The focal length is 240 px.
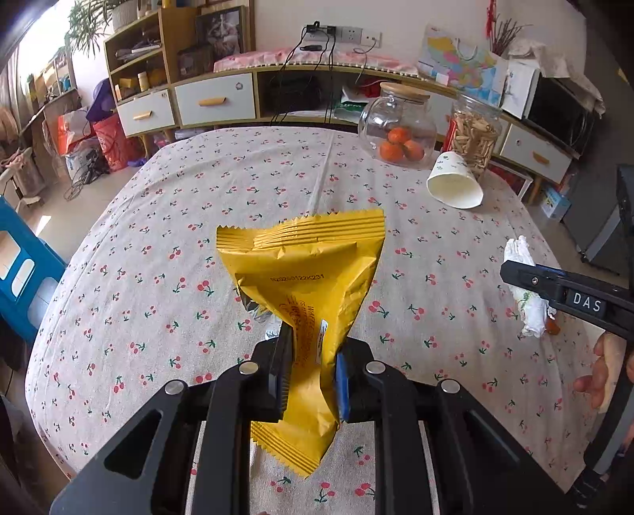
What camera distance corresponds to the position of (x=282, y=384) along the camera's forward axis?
0.073 m

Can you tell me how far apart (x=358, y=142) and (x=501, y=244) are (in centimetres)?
30.0

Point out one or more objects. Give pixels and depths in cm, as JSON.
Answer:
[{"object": "cherry-print tablecloth", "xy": [198, 222], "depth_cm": 26.6}, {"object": "yellow snack wrapper", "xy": [306, 285], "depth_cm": 9.6}]

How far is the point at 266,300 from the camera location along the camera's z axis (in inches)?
3.87

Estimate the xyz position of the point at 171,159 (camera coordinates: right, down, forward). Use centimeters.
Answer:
(-26.9, -19.7, 38.1)

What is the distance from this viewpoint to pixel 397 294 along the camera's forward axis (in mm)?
212

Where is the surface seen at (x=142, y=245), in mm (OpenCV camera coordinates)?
(-205, -21, 245)

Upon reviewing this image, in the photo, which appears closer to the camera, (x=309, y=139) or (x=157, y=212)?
(x=157, y=212)

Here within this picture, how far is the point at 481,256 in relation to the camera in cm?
24.3

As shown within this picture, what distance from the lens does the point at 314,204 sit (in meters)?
0.282

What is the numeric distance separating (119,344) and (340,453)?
0.211 m

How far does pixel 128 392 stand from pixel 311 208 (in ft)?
0.879

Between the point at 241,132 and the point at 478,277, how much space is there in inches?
18.75

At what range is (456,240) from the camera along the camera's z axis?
25.9 cm

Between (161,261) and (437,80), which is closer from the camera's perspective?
(161,261)

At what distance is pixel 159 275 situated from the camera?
0.714ft

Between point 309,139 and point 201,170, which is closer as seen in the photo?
point 201,170

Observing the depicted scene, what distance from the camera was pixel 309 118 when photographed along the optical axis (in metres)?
0.814
